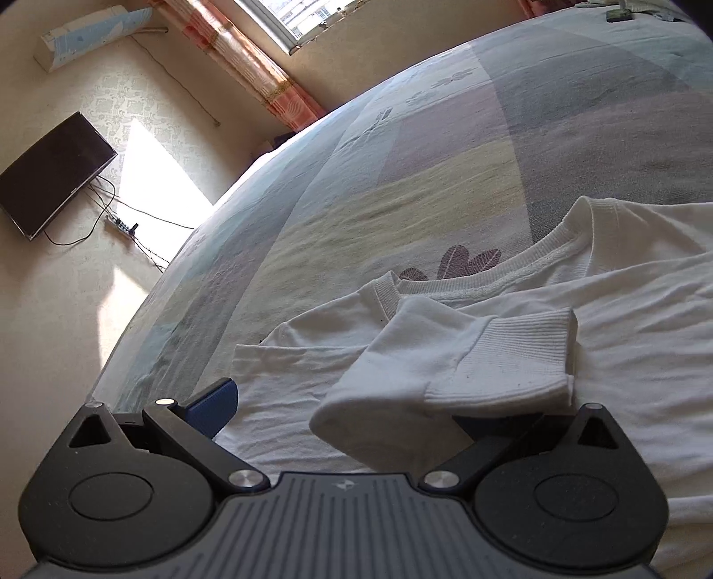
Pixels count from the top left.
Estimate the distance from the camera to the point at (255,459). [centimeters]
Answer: Estimated at 21.5 cm.
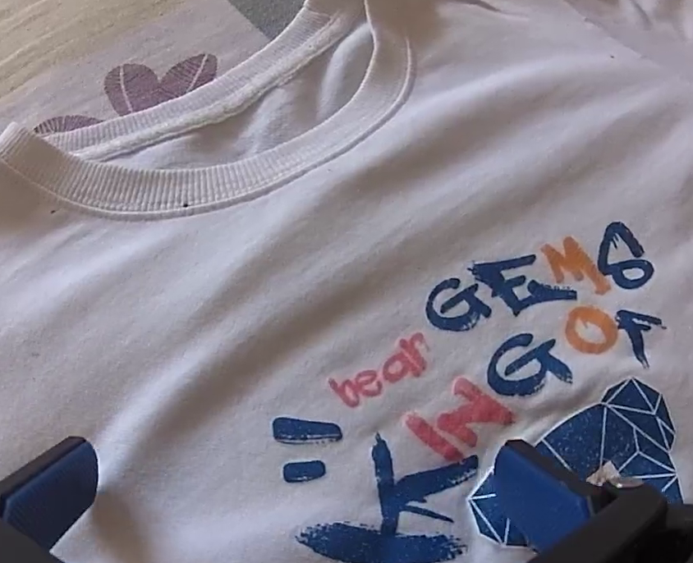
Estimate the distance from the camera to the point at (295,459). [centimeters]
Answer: Estimated at 15.4 cm.
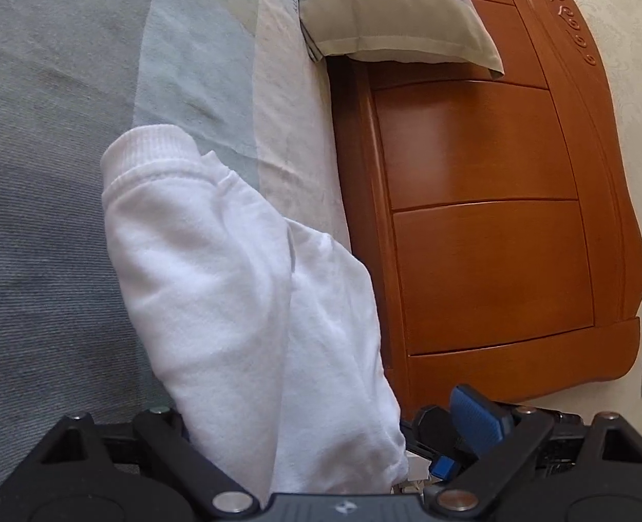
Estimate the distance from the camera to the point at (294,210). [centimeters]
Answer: Estimated at 44.0 cm.
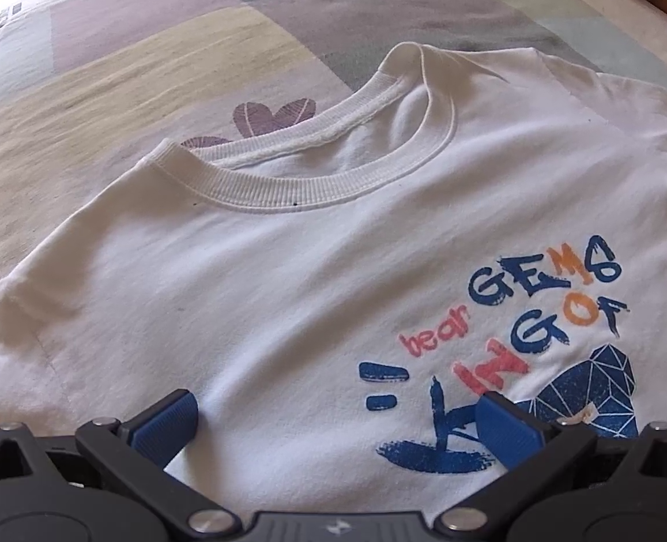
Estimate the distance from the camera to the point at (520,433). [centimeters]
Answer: Estimated at 10.4 cm.
